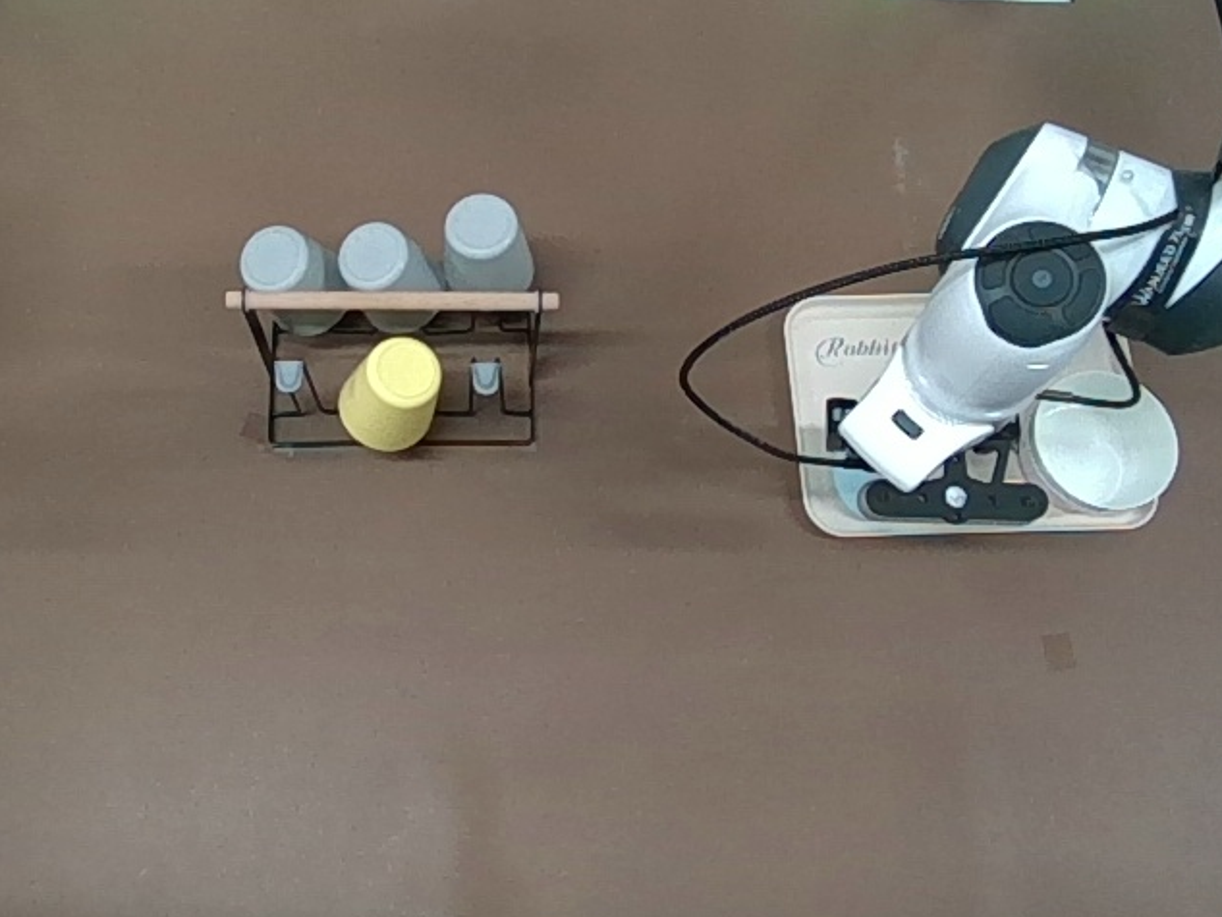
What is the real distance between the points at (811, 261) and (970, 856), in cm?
52.4
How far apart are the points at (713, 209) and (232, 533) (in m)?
0.535
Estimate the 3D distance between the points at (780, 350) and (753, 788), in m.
0.382
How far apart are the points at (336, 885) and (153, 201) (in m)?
0.631
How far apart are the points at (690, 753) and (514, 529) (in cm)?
23.2
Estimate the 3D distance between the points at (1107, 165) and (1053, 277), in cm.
10.3
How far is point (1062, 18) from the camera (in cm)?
125.1
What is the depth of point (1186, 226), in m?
0.716
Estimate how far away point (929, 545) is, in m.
1.073
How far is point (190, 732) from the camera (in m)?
1.029
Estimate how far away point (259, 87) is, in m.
1.227
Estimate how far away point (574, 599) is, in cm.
106.4
